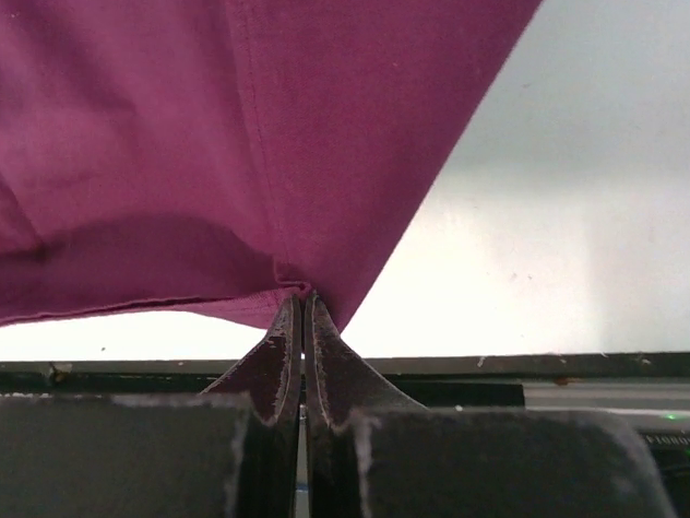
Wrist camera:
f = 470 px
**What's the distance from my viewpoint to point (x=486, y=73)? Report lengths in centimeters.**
17.4

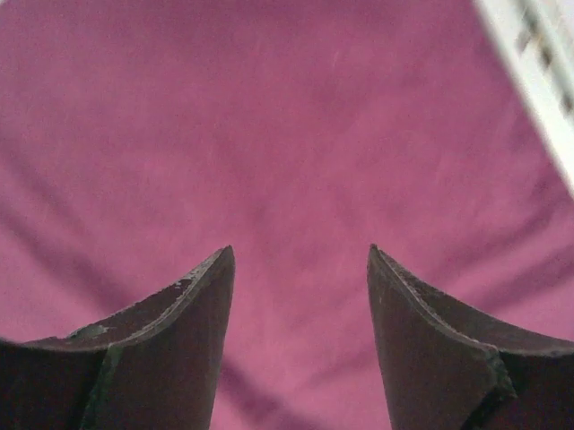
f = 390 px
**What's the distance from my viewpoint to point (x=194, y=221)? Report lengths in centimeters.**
25.1

